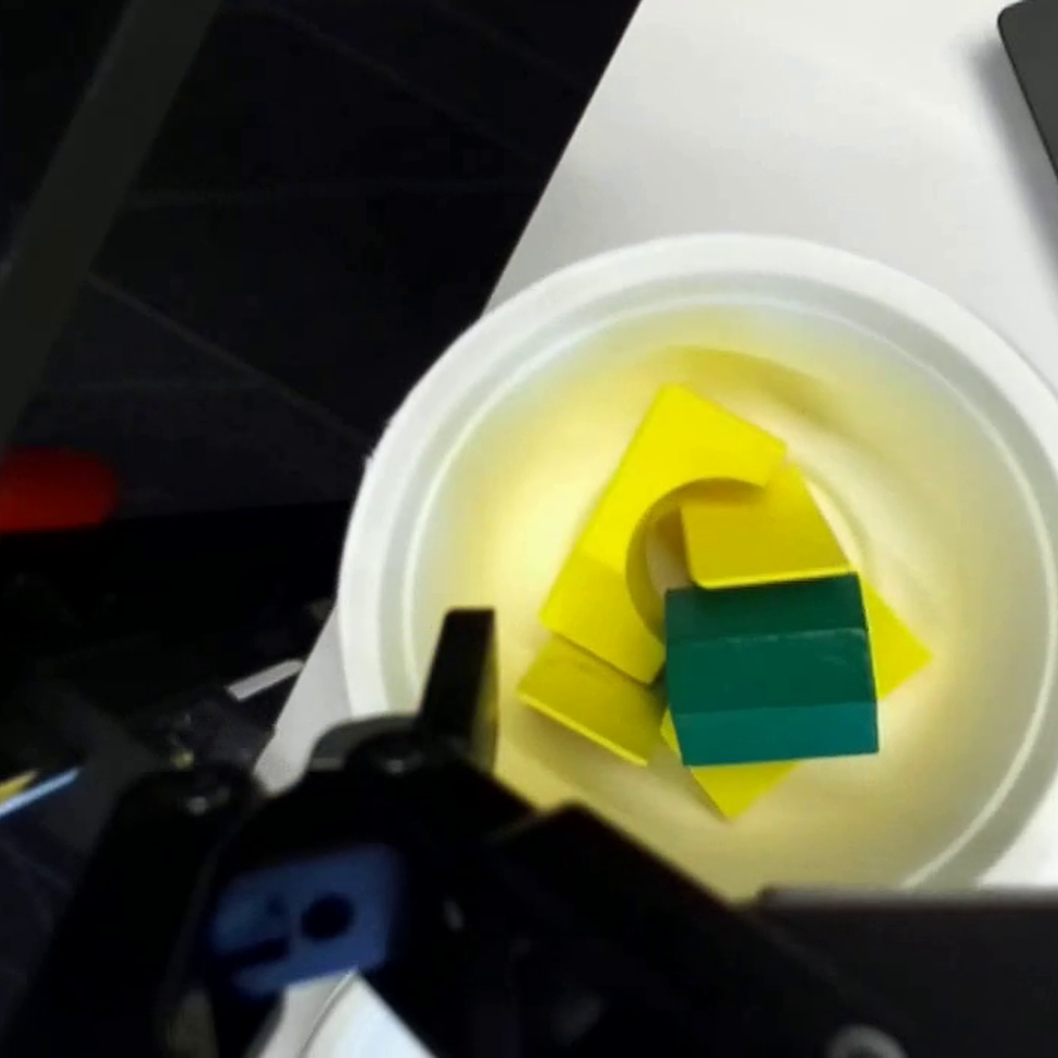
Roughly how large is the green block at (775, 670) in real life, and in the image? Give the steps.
Real size ≈ 4.0 cm
Edge pixels: (667, 680), (870, 662)
Size in pixels = √((870 − 667)² + (680 − 662)²) = 204 px
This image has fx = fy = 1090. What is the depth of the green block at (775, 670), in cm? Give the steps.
Distance = focal length × real size ÷ size in pixels = 1090 × 4.0 ÷ 204 = 21.4 cm
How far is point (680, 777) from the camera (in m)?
0.259
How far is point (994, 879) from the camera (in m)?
0.215
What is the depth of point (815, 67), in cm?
26.4
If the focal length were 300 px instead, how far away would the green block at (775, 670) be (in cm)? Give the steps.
Distance = focal length × real size ÷ size in pixels = 300 × 4.0 ÷ 204 = 5.9 cm
